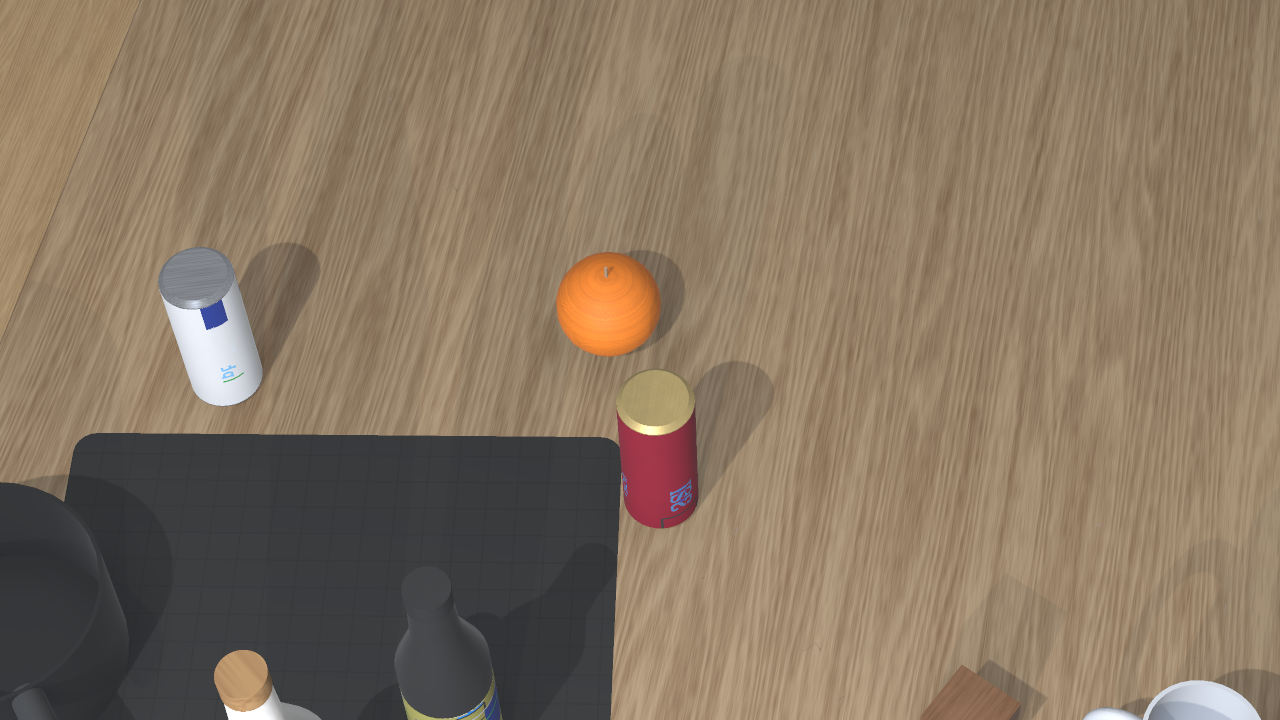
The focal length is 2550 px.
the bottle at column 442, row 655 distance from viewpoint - 156 centimetres.
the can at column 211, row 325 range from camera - 179 centimetres.
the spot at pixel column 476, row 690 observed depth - 159 centimetres.
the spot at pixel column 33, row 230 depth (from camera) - 299 centimetres.
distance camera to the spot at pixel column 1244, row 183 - 196 centimetres.
